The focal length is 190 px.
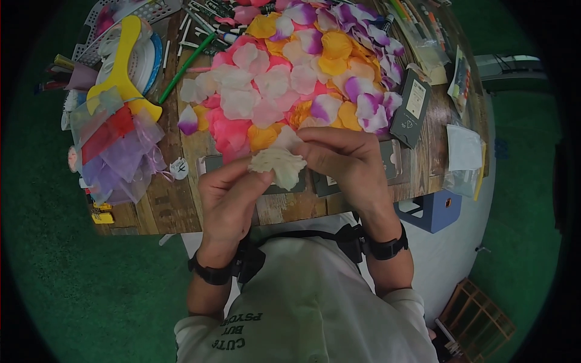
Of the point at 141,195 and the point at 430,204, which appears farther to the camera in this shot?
the point at 430,204

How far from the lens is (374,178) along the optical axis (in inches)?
6.15

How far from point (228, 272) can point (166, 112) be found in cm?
28.0

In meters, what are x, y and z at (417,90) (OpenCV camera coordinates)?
(0.248, -0.179, 0.246)

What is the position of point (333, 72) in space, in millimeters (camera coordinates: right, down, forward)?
(70, -161, 221)

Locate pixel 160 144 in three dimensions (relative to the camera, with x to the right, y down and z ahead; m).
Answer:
(-0.216, -0.075, 0.269)

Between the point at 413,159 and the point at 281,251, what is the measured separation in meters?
0.30

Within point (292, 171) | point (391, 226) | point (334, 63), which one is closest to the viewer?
point (292, 171)

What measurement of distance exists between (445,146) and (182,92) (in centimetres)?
53.4

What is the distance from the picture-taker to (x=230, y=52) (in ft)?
0.73

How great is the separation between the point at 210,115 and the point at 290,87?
0.405ft

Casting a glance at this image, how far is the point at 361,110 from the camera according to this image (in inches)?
9.44

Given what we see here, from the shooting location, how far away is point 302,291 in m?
0.21

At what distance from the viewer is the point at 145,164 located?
0.886 ft

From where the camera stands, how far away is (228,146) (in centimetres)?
25.3

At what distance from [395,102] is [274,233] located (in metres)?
0.34

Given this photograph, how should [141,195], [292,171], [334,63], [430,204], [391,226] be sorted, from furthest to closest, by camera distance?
[430,204] → [141,195] → [334,63] → [391,226] → [292,171]

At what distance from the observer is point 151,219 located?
29.9 cm

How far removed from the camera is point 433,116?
27.6 cm

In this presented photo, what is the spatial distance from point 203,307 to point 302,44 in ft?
1.38

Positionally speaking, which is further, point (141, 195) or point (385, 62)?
point (141, 195)

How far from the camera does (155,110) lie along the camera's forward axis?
0.24m

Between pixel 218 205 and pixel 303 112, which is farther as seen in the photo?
pixel 303 112
